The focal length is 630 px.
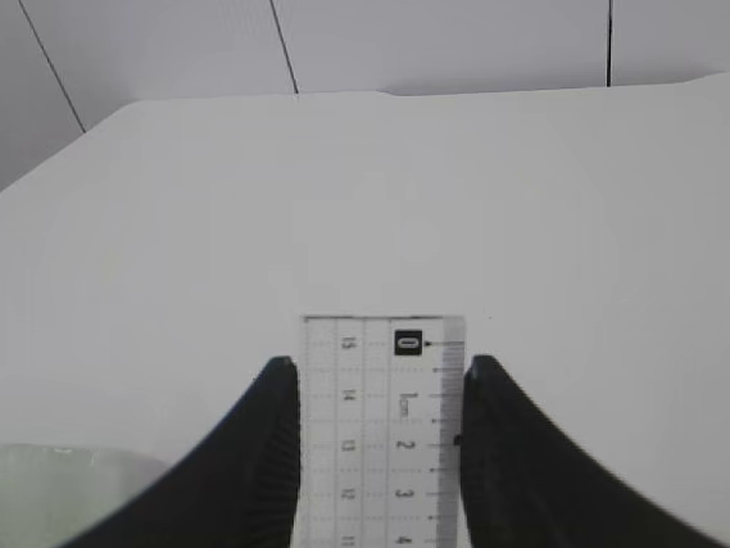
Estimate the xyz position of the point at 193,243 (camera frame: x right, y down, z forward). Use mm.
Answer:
(-165, -30, 609)

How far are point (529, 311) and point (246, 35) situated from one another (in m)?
0.594

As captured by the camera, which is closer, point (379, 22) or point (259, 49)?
point (379, 22)

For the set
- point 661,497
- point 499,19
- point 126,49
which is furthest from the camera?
point 126,49

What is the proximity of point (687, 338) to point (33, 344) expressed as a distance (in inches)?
19.36

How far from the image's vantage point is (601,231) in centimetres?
49.3

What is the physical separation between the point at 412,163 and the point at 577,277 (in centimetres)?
24.5

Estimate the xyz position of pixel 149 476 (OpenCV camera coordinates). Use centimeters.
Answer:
(-13.1, 12.3, 39.7)

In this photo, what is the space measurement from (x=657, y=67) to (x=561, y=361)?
45.2cm

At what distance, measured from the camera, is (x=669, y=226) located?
48.1cm

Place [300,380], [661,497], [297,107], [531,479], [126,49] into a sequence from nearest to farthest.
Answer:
[531,479]
[300,380]
[661,497]
[297,107]
[126,49]

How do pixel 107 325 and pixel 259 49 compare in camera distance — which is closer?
pixel 107 325

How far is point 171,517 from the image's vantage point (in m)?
0.071

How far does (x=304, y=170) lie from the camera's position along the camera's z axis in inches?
26.91

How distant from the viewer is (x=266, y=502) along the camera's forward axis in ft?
0.281

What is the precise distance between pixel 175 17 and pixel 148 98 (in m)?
0.160

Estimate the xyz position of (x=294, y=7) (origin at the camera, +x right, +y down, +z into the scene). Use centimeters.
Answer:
(-8.9, -33.8, 78.7)

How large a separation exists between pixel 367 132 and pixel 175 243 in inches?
10.02

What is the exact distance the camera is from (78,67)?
984mm

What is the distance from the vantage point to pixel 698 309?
0.408m

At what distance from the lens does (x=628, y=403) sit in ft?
1.195

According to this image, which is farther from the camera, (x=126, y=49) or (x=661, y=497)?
(x=126, y=49)

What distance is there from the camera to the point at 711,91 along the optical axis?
25.02 inches
